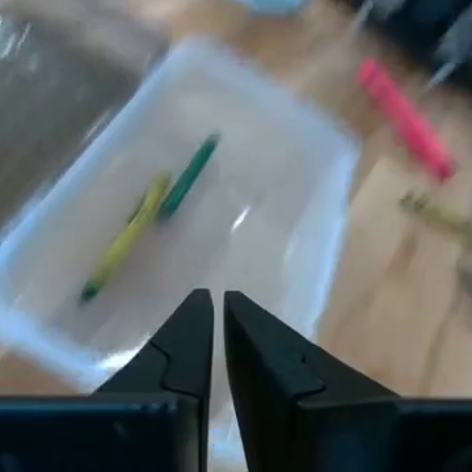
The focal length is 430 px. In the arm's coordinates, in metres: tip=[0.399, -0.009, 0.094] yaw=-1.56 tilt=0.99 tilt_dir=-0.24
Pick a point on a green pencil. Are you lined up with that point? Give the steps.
Green pencil: at (190, 176)
Spot straight below the gripper: (130, 398)
Offset right in the image ≈ 0.024 m
Offset up in the image ≈ 0.128 m
Image right, in the arm's axes = (cos(yaw), sin(yaw)) = (cos(-1.56), sin(-1.56)) = (0.011, -1.000)
Image up, in the arm's axes = (-sin(yaw), cos(yaw)) = (1.000, 0.011)
Move = offset right × image right + offset up × image up = 0.024 × (0.011, -1.000) + 0.128 × (1.000, 0.011) = (0.128, -0.023) m
Target = tip + move = (0.399, -0.009) + (0.128, -0.023) = (0.527, -0.032) m
Length of the move = √(0.128² + (-0.023)²) = 0.130 m
Lined up (within 0.02 m)? 0.130 ≥ 0.02, so no
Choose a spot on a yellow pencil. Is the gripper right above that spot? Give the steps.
Yellow pencil: at (126, 236)
Spot straight below the gripper: (130, 398)
Offset right in the image ≈ -0.009 m
Offset up in the image ≈ 0.078 m
Image right, in the arm's axes = (cos(yaw), sin(yaw)) = (cos(-1.56), sin(-1.56)) = (0.011, -1.000)
Image up, in the arm's axes = (-sin(yaw), cos(yaw)) = (1.000, 0.011)
Move = offset right × image right + offset up × image up = -0.009 × (0.011, -1.000) + 0.078 × (1.000, 0.011) = (0.078, 0.010) m
Target = tip + move = (0.399, -0.009) + (0.078, 0.010) = (0.477, 0.001) m
Length of the move = √(0.078² + 0.010²) = 0.079 m
Lined up (within 0.02 m)? 0.079 ≥ 0.02, so no
